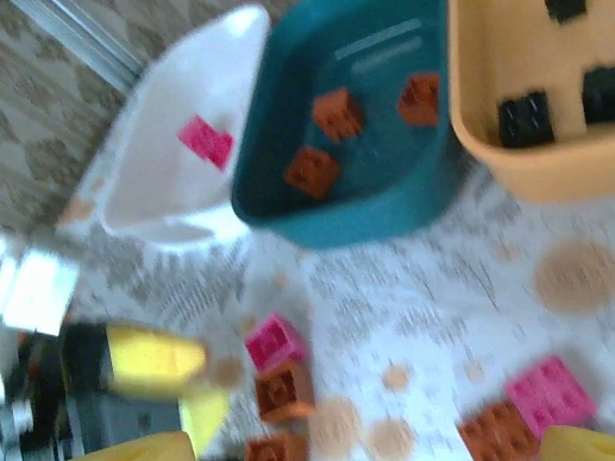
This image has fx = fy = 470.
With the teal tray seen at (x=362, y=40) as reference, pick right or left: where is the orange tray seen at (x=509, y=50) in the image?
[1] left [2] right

2

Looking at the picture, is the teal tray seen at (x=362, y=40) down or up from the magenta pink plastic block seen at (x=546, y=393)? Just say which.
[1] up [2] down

1

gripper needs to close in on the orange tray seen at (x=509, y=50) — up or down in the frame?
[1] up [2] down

1

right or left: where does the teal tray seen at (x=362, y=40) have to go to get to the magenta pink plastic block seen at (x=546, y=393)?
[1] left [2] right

2

